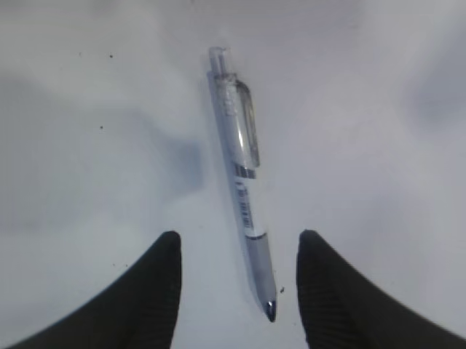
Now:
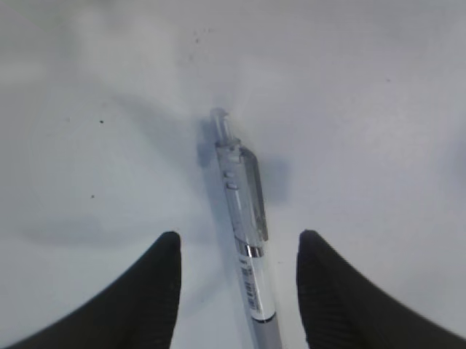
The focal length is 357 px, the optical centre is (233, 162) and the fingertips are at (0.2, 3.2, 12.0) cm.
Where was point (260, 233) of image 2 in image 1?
[253, 160]
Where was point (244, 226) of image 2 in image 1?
[240, 149]
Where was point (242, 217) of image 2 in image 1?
[238, 141]
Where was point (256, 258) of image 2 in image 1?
[250, 179]
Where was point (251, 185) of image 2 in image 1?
[245, 115]
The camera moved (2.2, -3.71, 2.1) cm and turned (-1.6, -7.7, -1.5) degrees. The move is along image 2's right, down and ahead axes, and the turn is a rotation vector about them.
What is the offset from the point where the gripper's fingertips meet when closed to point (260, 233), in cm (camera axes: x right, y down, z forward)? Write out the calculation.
In image 1: (253, 160)
Lens distortion: small
Corrected for the turn = (253, 160) rotated by (1.6, 7.7, 1.5) degrees = (302, 151)
Parallax in y = 151 − 233 = -82 px
Pixels from centre = 151 − 162 = -11 px
Depth = (focal length × move down − pixels from centre × move ahead) / parallax = (357 × (-3.71) − (-11) × 2.1) / (-82) = (-1324.47 − (-23.1)) / (-82) = -1301.37 / (-82) = 15.9 cm
Right of the camera = (x − centre x) × depth / focal length = (260 − 233) × 15.9 / 357 = 1.2 cm
Down from the camera = (y − centre y) × depth / focal length = (233 − 162) × 15.9 / 357 = 3.2 cm
From the fingertips = (right, down, depth) − fingertips = (1.2, 3.2, 15.9) − (0.2, 3.2, 12.0) = (1.0, 0.0, 3.9) cm
Between the fingers? no
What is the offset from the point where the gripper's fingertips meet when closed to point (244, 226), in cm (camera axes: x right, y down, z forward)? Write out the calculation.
In image 1: (240, 149)
Lens distortion: small
Corrected for the turn = (240, 149) rotated by (1.6, 7.7, 1.5) degrees = (289, 140)
Parallax in y = 140 − 226 = -86 px
Pixels from centre = 140 − 162 = -22 px
Depth = (focal length × move down − pixels from centre × move ahead) / parallax = (357 × (-3.71) − (-22) × 2.1) / (-86) = (-1324.47 − (-46.2)) / (-86) = -1278.27 / (-86) = 14.9 cm
Right of the camera = (x − centre x) × depth / focal length = (244 − 233) × 14.9 / 357 = 0.5 cm
Down from the camera = (y − centre y) × depth / focal length = (226 − 162) × 14.9 / 357 = 2.7 cm
From the fingertips = (right, down, depth) − fingertips = (0.5, 2.7, 14.9) − (0.2, 3.2, 12.0) = (0.3, -0.5, 2.9) cm
Between the fingers? no
